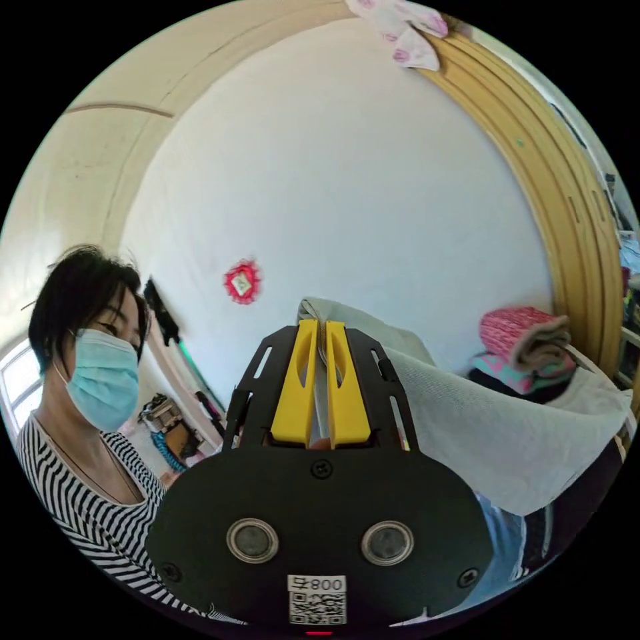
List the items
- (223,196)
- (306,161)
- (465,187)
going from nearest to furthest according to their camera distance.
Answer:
(465,187), (306,161), (223,196)

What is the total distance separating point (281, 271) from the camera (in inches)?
41.41

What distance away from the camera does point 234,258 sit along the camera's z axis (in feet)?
3.696

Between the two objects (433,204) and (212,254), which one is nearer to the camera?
(433,204)

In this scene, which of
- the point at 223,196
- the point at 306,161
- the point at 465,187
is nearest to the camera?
the point at 465,187

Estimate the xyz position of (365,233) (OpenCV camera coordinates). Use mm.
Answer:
(210, -441, 833)

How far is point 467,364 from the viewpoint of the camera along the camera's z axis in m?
0.885

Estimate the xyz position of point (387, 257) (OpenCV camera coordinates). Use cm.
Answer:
(31.3, -32.8, 84.3)

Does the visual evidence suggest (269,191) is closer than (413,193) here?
No

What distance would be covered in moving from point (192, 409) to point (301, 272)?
323.9cm

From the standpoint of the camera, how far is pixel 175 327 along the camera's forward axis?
177.6 cm

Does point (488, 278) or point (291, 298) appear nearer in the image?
point (488, 278)

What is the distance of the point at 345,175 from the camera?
74.4 cm

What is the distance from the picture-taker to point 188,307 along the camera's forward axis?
1.499 m

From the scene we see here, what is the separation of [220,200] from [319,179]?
28.47 inches

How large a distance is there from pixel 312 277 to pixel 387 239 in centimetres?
44.0

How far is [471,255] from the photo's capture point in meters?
0.696

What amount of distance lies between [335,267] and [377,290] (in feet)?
0.797

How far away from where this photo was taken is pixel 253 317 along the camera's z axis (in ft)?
4.086

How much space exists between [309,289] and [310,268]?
11.6 cm

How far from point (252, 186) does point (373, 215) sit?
744 millimetres

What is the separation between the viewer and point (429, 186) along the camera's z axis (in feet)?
2.114

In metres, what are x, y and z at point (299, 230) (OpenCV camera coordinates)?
(-0.126, -0.506, 0.928)
